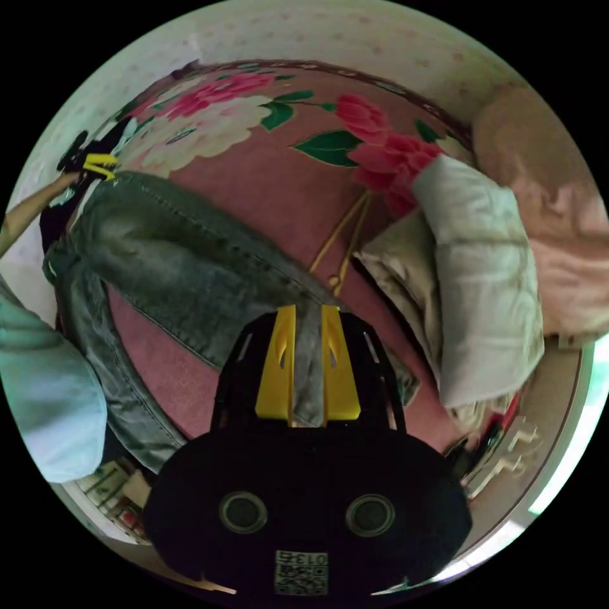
<question>For this image, determine the depth of the point at (280,268). Answer in a sentence.</question>
<answer>The point at (280,268) lies at roughly 0.294 metres from the camera.</answer>
<question>For this image, determine the depth of the point at (153,354). Answer in a sentence.</question>
<answer>The point at (153,354) lies at roughly 0.260 metres from the camera.</answer>
<question>For this image, determine the depth of the point at (393,174). Answer in a sentence.</question>
<answer>The point at (393,174) lies at roughly 0.346 metres from the camera.</answer>
